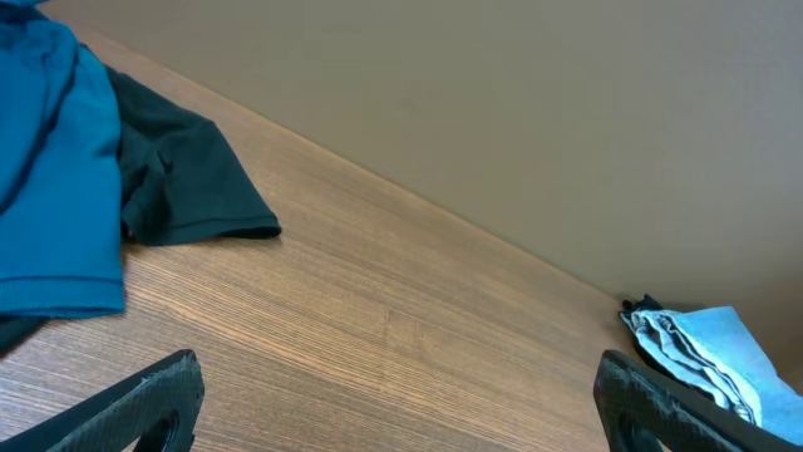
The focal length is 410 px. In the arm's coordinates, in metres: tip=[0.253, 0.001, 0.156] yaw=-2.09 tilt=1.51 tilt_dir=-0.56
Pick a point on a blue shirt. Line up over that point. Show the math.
Blue shirt: pixel (50, 177)
Going straight down, the gripper lands: below the image
Offset right in the image ~ -0.192 m
Offset up in the image ~ 0.189 m
Image right, in the arm's axes = (cos(yaw), sin(yaw)) = (cos(-2.09), sin(-2.09)) = (-0.496, -0.868)
Image up, in the arm's axes = (-sin(yaw), cos(yaw)) = (0.868, -0.496)
Move = offset right * image right + offset up * image up = -0.192 * (-0.496, -0.868) + 0.189 * (0.868, -0.496) = (0.259, 0.073) m
Goal = tip + move = (0.253, 0.001) + (0.259, 0.073) = (0.512, 0.074) m
Distance to move = sqrt(0.259**2 + 0.073**2) = 0.269 m
Lined up already (within 0.02 m)? 0.269 >= 0.02, so no
